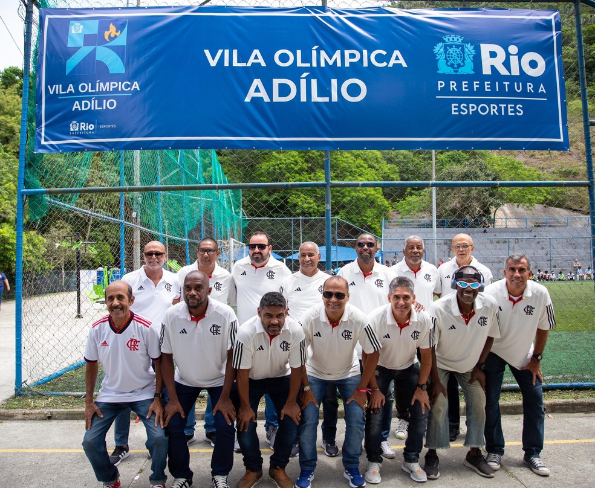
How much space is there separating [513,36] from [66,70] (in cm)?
547

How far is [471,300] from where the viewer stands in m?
3.97

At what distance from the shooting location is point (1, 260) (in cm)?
2247

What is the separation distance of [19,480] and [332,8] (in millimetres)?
5853

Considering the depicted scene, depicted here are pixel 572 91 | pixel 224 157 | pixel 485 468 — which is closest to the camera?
pixel 485 468

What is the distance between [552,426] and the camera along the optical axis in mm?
4938

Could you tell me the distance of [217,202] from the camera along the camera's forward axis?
17328 mm

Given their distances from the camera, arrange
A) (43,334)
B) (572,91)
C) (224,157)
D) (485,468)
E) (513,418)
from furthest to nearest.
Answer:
(224,157) > (43,334) > (572,91) > (513,418) > (485,468)

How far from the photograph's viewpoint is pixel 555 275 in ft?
98.4

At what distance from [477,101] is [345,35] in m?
1.79

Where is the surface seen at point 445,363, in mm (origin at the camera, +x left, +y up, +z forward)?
(-1317, -1059, 4207)

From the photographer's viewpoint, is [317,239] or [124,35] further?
[317,239]

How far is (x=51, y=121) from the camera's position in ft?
18.7

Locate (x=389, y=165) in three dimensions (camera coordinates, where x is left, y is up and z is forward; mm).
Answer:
(-2072, 1773, 10656)

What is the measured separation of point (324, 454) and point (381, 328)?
1.33m

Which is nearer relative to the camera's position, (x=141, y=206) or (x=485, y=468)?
(x=485, y=468)

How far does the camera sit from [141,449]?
177 inches

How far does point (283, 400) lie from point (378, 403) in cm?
79

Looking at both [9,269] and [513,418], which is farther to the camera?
[9,269]

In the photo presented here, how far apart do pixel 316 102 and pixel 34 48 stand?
353 cm

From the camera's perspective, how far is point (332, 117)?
18.5ft

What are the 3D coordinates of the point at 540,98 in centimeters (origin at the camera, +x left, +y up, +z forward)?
(-300, 180, 585)

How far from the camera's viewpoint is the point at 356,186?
17.6 ft
